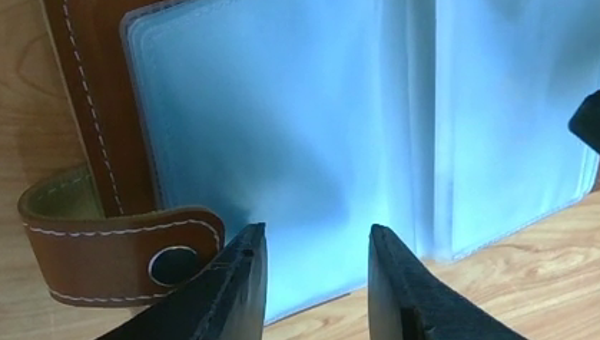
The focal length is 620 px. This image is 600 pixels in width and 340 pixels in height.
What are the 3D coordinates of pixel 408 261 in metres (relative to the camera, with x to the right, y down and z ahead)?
(0.020, 0.017, 0.115)

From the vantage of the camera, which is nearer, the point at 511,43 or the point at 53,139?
the point at 53,139

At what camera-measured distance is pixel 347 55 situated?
5.25 inches

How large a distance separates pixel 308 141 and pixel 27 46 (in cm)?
6.0

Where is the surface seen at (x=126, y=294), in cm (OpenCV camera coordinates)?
(-3.4, 2.4, 12.2)

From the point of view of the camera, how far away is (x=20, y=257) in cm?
13.1

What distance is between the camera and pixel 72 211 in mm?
124

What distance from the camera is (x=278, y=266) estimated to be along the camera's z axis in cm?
15.3

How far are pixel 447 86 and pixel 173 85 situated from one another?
0.067 metres

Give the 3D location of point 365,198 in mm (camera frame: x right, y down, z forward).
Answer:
(17, 7, 155)

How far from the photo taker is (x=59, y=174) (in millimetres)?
126

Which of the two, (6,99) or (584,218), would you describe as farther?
(584,218)

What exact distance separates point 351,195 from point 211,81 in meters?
0.049

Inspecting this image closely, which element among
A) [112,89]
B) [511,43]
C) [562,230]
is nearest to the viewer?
[112,89]

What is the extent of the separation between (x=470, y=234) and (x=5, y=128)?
124 millimetres

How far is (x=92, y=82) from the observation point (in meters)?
0.111

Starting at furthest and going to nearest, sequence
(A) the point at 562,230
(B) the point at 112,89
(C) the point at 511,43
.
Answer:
(A) the point at 562,230
(C) the point at 511,43
(B) the point at 112,89

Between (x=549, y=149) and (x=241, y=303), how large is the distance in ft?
0.382

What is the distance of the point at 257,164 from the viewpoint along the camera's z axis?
0.135 m

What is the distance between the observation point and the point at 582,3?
15.6 cm

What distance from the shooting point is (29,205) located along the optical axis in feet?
0.389

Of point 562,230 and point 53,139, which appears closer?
point 53,139
